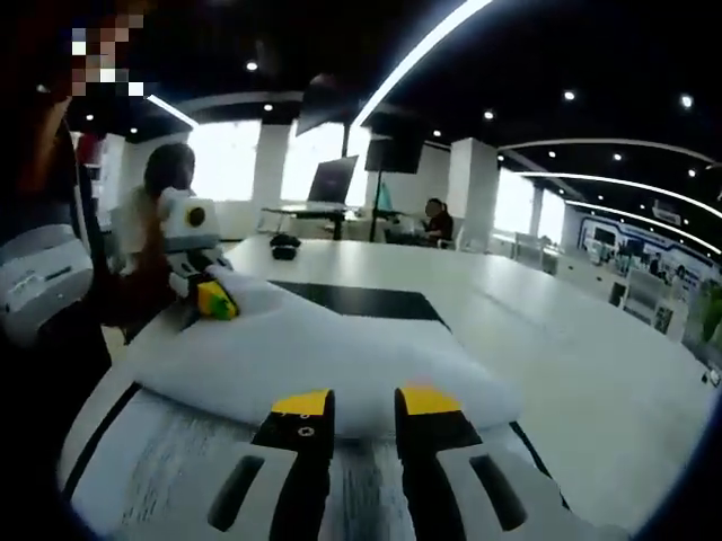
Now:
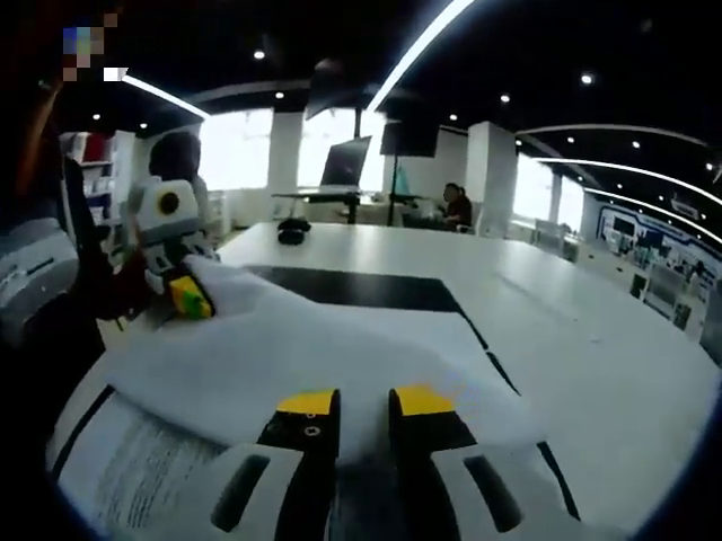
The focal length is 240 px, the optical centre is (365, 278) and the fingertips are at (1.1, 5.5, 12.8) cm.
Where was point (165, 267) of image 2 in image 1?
[190, 272]
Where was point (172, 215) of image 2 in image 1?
[198, 228]
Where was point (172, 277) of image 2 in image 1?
[199, 281]
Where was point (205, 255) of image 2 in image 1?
[225, 266]
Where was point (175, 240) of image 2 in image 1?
[197, 251]
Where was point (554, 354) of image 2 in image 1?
[528, 356]
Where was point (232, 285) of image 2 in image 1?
[252, 291]
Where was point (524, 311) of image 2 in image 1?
[500, 320]
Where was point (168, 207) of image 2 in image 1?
[195, 220]
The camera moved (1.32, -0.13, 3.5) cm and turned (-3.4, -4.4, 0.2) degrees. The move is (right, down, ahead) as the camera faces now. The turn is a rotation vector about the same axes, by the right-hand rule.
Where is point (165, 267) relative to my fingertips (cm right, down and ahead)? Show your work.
Match in image 1: (190, 272)
Lens distortion: too large to triangulate
Depth by eye ≈ 16.5 cm
Right of the camera ≈ -18.6 cm
Down from the camera ≈ -1.0 cm
Offset = (right, down, depth) - fingertips = (-18.6, -1.0, 16.5) - (1.1, 5.5, 12.8) = (-19.7, -6.5, 3.7) cm
Is that point where the fingertips would close? no
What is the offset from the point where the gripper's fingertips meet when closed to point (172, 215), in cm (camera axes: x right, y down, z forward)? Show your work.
Match in image 1: (198, 228)
Lens distortion: too large to triangulate
Depth by eye ≈ 18.6 cm
Right of the camera ≈ -20.5 cm
Down from the camera ≈ -6.7 cm
Offset = (right, down, depth) - fingertips = (-20.5, -6.7, 18.6) - (1.1, 5.5, 12.8) = (-21.6, -12.2, 5.8) cm
Is that point where the fingertips would close? no
